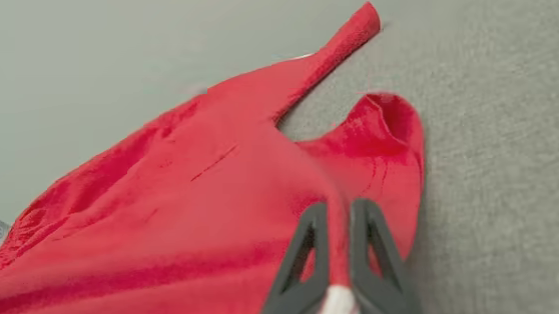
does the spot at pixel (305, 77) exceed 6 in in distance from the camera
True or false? True
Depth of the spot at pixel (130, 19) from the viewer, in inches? About 25.1 in
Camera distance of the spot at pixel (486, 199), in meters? About 0.141 m
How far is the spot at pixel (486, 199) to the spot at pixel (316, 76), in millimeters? About 147 mm
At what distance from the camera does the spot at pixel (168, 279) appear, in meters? About 0.188 m
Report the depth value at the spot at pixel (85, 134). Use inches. About 31.6 in
